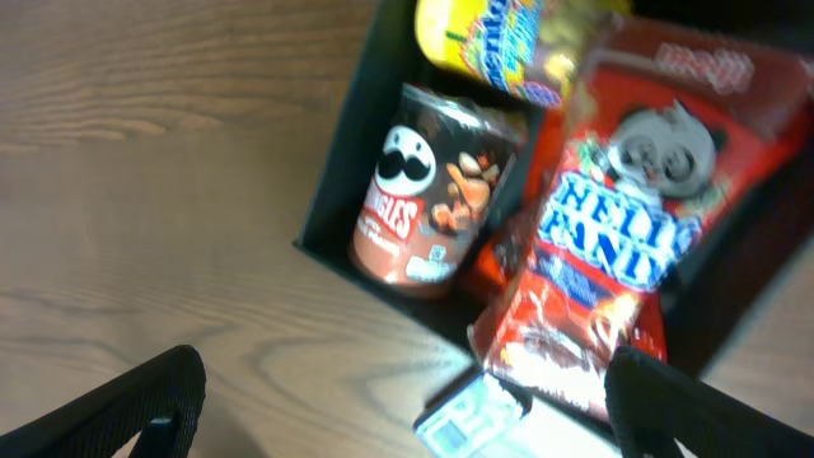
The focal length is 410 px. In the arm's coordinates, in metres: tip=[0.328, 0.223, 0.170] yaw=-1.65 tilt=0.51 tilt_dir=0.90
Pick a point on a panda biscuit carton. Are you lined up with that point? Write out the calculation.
Panda biscuit carton: at (691, 125)
Going straight down, the gripper lands at: (509, 261)
Offset right in the picture ≈ 0.065 m
Offset up in the picture ≈ 0.061 m
Picture right, in the arm's axes = (cos(yaw), sin(yaw)) = (cos(-1.65), sin(-1.65)) = (-0.079, -0.997)
Picture up, in the arm's axes = (-sin(yaw), cos(yaw)) = (0.997, -0.079)
Move = offset right · picture right + offset up · picture up = 0.065 · (-0.079, -0.997) + 0.061 · (0.997, -0.079) = (0.056, -0.070) m
New position = tip + move = (0.328, 0.223) + (0.056, -0.070) = (0.384, 0.153) m
Distance to move = √(0.056² + (-0.070)²) = 0.090 m
Lined up (within 0.02 m)? 0.090 ≥ 0.02, so no
